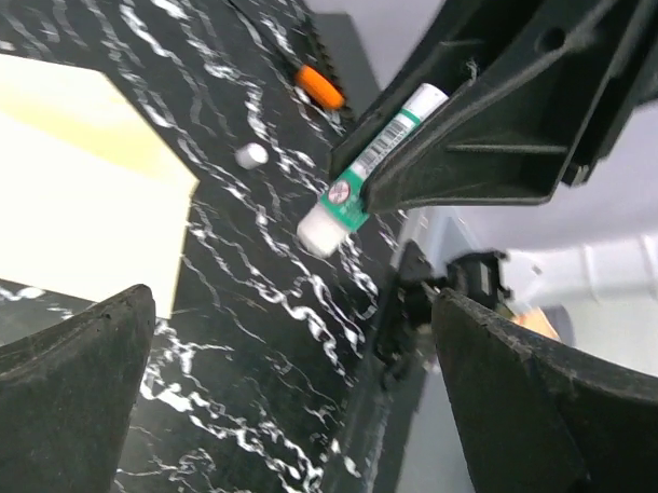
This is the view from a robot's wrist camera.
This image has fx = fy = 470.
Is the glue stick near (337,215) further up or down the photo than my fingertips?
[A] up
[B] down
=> [A]
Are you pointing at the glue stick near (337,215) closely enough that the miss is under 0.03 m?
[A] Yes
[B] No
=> [A]
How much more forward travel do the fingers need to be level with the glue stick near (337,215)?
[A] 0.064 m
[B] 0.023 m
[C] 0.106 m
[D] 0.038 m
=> [D]
